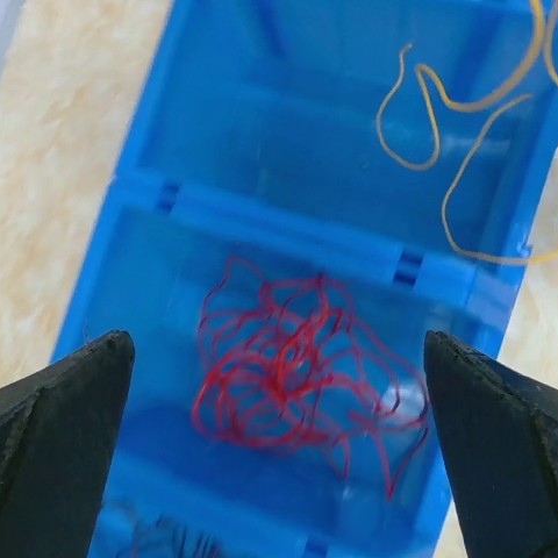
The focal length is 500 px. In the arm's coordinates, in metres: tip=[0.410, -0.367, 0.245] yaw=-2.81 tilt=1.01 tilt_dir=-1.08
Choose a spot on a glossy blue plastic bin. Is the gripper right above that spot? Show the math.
Glossy blue plastic bin: pixel (259, 179)
Going straight down, the gripper lands at: (351, 343)
Gap right in the image ≈ -0.066 m
Gap up in the image ≈ 0.123 m
Image right, in the arm's axes = (cos(yaw), sin(yaw)) = (cos(-2.81), sin(-2.81)) = (-0.946, -0.326)
Image up, in the arm's axes = (-sin(yaw), cos(yaw)) = (0.326, -0.946)
Move = gap right * image right + gap up * image up = -0.066 * (-0.946, -0.326) + 0.123 * (0.326, -0.946) = (0.103, -0.095) m
Target = tip + move = (0.410, -0.367) + (0.103, -0.095) = (0.513, -0.462) m
Length of the move = sqrt(0.103^2 + (-0.095)^2) = 0.140 m
Lined up (within 0.02 m)? 0.140 >= 0.02, so no
